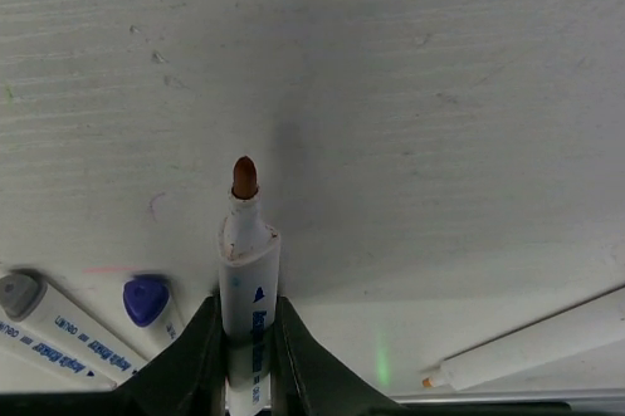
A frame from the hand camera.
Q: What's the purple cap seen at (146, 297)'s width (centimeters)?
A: Probably around 1.2 cm.
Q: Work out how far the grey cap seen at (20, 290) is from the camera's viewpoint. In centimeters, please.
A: I'd estimate 13.1 cm.
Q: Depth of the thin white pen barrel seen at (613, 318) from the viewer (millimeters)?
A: Approximately 149 mm.
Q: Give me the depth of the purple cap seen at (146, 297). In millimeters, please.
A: 135 mm, roughly.
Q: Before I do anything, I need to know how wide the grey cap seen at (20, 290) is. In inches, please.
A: I'd say 0.5 in.
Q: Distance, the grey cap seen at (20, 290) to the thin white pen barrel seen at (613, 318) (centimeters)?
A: Best guess: 17.3 cm.
